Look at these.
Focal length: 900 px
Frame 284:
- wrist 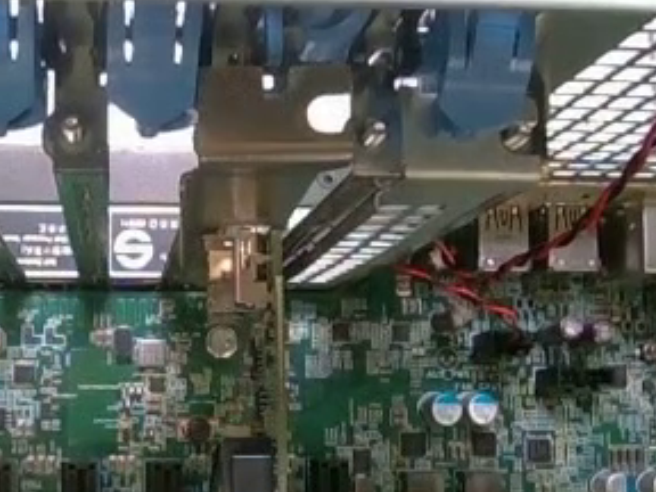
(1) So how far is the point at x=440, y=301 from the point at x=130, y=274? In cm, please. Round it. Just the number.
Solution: 8
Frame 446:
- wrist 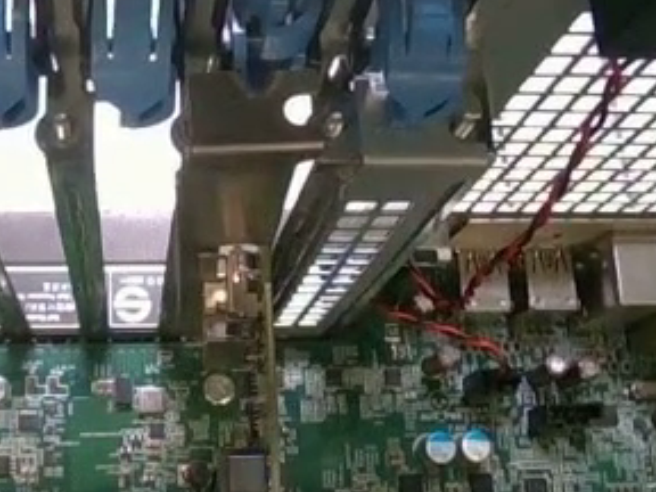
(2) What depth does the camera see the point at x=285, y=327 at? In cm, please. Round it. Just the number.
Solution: 23
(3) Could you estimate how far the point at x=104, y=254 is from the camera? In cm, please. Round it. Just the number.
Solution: 17
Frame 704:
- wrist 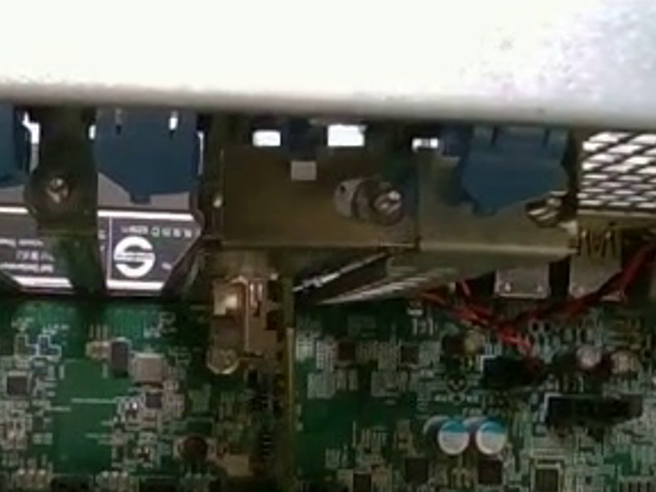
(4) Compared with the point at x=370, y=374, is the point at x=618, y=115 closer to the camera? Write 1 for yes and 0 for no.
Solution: 1
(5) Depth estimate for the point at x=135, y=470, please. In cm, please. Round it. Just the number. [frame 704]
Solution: 21
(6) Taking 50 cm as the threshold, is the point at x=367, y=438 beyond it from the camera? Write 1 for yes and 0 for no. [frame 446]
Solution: 0
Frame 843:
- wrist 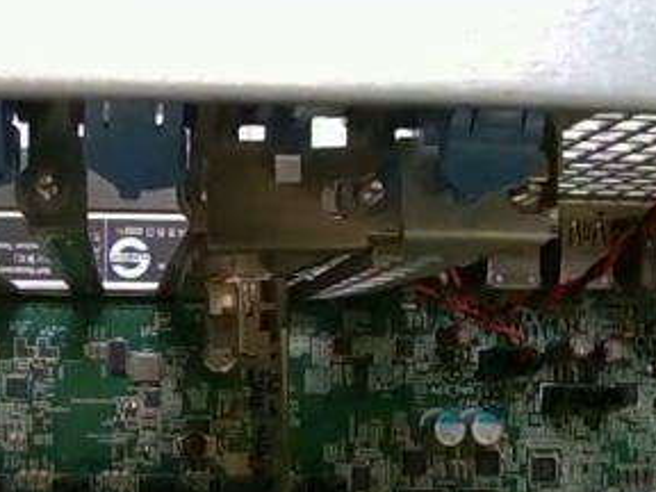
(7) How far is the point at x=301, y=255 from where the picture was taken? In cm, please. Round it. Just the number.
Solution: 13
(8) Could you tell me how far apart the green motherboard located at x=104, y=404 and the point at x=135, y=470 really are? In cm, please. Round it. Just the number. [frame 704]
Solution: 2
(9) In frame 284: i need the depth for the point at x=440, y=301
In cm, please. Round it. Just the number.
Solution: 24
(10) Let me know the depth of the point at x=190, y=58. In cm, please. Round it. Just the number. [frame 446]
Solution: 13
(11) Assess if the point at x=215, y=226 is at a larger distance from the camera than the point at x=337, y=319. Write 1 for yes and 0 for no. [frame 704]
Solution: 0
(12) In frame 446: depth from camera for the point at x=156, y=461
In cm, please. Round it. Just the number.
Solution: 22
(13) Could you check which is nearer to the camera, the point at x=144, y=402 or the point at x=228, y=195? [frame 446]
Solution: point at x=228, y=195
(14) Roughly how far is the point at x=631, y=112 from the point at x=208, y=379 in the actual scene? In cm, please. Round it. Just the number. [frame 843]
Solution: 15
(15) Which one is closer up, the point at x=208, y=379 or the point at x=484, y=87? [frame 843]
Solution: point at x=484, y=87
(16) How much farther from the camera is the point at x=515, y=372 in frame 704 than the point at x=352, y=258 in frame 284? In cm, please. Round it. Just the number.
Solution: 4
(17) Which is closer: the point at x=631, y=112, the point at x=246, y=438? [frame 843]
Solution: point at x=631, y=112
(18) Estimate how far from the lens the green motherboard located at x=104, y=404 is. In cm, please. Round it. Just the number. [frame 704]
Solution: 21
